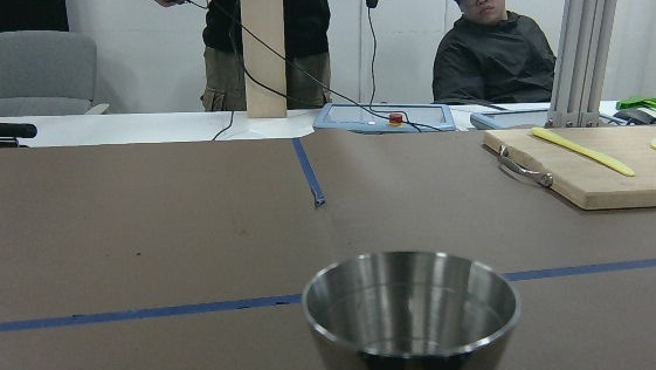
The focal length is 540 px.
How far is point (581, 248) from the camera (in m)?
0.42
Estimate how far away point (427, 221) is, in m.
0.46
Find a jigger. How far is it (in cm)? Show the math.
Location: (389, 369)
Edge pixels: (323, 361), (497, 361)
Span in the image = 497 - 323 = 174 px
Real span ~ 5.6 cm
Depth = focal length * real span / span in the image = 540 * 5.6 / 174 = 17.4 cm
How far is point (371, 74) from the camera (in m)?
2.64
